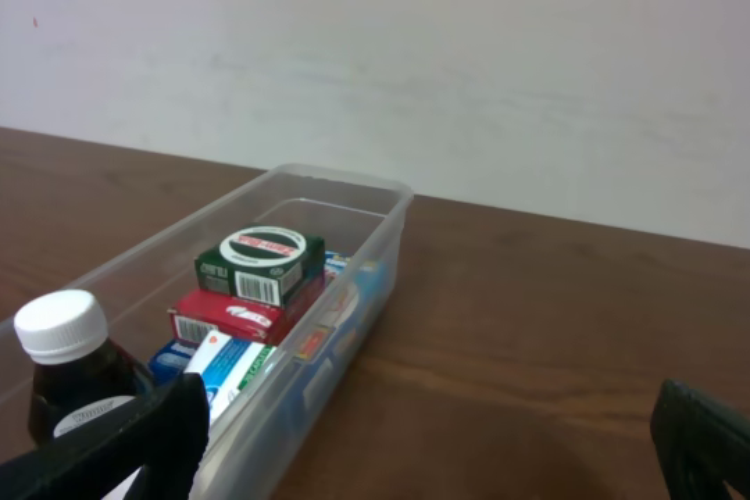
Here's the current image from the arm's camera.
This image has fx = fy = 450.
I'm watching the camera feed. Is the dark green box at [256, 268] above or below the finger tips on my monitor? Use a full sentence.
The dark green box at [256, 268] appears above the finger tips in the picture.

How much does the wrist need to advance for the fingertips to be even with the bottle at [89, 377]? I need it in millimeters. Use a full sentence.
The forward offset of the bottle at [89, 377] from the gripper's fingertips along the approach axis is 81 mm.

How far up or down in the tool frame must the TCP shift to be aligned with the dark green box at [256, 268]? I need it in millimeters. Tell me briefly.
You'd move 54 mm down.

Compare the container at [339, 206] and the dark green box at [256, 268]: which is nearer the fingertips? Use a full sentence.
From the fingertips, the nearer of the container at [339, 206] and the dark green box at [256, 268] is the dark green box.

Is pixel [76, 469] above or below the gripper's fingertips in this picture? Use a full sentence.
Pixel [76, 469] appears below the gripper's fingertips in the picture.

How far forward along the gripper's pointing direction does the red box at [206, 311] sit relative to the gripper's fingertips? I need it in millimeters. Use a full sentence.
Only counting the approach direction, the red box at [206, 311] is forward of the fingertip plane by 162 mm.

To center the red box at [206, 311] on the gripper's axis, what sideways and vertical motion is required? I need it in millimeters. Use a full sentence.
The gripper should go 138 mm to the left and 79 mm down.

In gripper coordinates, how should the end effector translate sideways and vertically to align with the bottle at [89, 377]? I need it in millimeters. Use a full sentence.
Move the gripper 149 mm to the left and 61 mm down.

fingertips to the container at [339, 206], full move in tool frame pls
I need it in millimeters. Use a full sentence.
The gripper should go 83 mm to the left, 63 mm down and 312 mm forward.

